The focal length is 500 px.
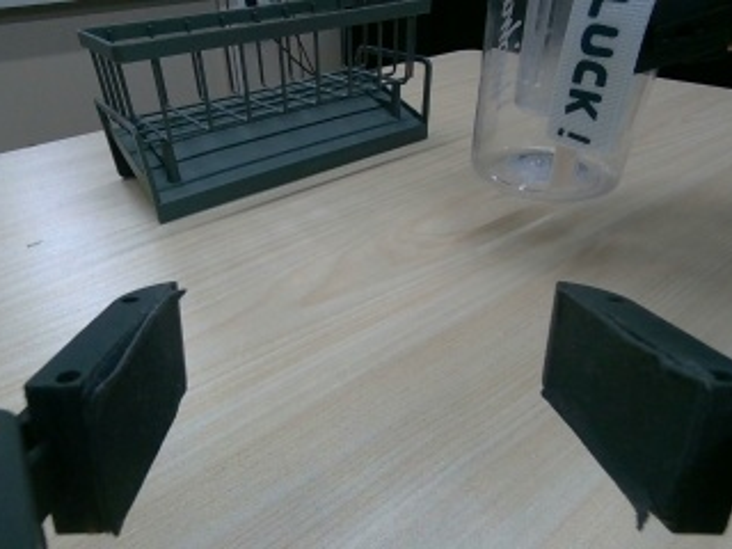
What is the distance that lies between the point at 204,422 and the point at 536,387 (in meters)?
0.12

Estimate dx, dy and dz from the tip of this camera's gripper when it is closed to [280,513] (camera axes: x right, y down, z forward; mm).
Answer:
(-26, 65, 32)

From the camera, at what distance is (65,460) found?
0.203ft

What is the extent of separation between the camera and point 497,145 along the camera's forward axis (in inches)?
9.15

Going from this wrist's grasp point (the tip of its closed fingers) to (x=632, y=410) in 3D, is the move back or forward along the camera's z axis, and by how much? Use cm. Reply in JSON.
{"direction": "back", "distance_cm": 3.5}

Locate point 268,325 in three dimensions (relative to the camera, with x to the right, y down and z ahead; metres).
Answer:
(-0.044, 0.023, 0.217)

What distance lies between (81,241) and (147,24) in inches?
6.49

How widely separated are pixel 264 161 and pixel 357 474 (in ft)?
0.79

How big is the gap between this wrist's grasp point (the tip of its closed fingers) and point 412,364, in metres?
0.09

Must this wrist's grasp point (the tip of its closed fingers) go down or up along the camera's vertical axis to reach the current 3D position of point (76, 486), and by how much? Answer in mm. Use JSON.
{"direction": "down", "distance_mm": 22}

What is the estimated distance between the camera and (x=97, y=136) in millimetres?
439

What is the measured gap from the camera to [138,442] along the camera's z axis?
7.5 centimetres

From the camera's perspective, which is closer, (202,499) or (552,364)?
(552,364)

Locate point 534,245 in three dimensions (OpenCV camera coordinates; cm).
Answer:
(9.0, -1.5, 27.6)

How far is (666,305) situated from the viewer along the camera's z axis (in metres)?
0.23

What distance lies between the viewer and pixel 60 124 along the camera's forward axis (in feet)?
4.58

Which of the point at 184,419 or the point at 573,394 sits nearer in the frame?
the point at 573,394

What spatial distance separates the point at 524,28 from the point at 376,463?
0.567 ft

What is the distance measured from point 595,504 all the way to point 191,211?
0.26m

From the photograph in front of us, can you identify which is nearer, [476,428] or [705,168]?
[476,428]

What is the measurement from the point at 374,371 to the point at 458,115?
340 mm

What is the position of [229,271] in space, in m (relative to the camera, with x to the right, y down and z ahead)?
(-0.072, -0.002, 0.254)

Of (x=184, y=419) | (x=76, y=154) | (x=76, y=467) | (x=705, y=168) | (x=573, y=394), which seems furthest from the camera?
(x=76, y=154)

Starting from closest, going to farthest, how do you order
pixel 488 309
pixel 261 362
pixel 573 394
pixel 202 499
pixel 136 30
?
pixel 573 394
pixel 202 499
pixel 261 362
pixel 488 309
pixel 136 30

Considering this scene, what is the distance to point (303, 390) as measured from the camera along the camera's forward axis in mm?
187

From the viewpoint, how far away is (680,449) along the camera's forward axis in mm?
69

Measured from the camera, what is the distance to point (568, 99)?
196mm
